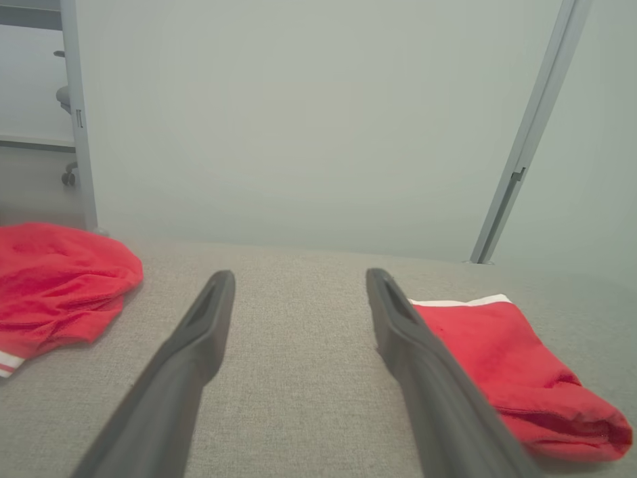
Can you tell how far the spot at <503, 277> is from the camera?
Options: 898 mm | 531 mm | 186 mm | 314 mm
531 mm
Measure how far the spot at <3, 414> and the spot at <503, 277> are from each other.
Options: 606 mm | 2837 mm | 1696 mm | 1014 mm
606 mm
In this image, which is closer: the spot at <555, 273> or the spot at <240, 224>?
Options: the spot at <240, 224> | the spot at <555, 273>
the spot at <555, 273>
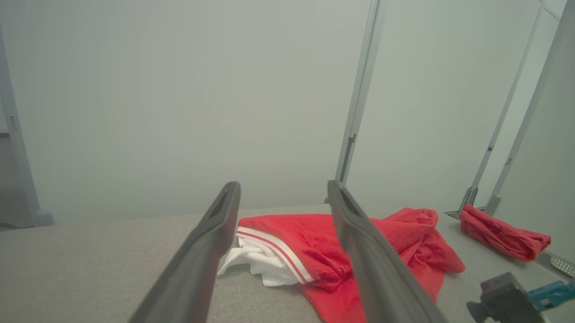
Can you tell how far the spot at <242, 15> is from the camera?
Options: 861 mm | 598 mm
598 mm
Measure how far the spot at <242, 15> and the spot at <477, 131> are from each other.
Options: 5973 mm | 2126 mm | 3563 mm | 1268 mm
1268 mm
In this image, which is closer: the spot at <193, 88> or the spot at <474, 59>?
Options: the spot at <193, 88> | the spot at <474, 59>
the spot at <193, 88>
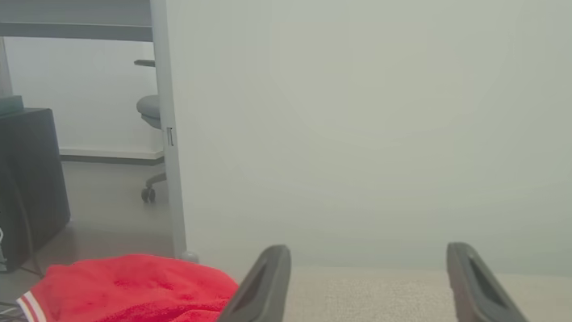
Can you tell how far the spot at <211, 269> is from the camera?
Options: 1245 mm | 258 mm | 436 mm | 737 mm
436 mm
Measure how far the spot at <50, 52> and the spot at <499, 175> are from each other.
Options: 3090 mm | 1991 mm | 1282 mm
3090 mm
In this image, which is closer: the spot at <50, 52> or the spot at <40, 208>?
Options: the spot at <40, 208> | the spot at <50, 52>
the spot at <40, 208>
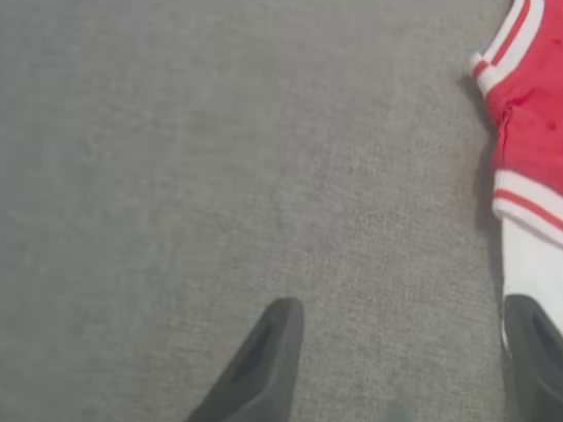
Can you tell how far the spot at <82, 47> is from the camera?
Options: 412 mm | 92 mm | 195 mm
195 mm
Measure how far the spot at <197, 36> and the spot at <145, 338> are from each other.
Options: 77 mm | 111 mm
111 mm
In this image, which is closer: the spot at <496, 223> or the spot at <197, 36>?
Options: the spot at <496, 223> | the spot at <197, 36>
the spot at <496, 223>
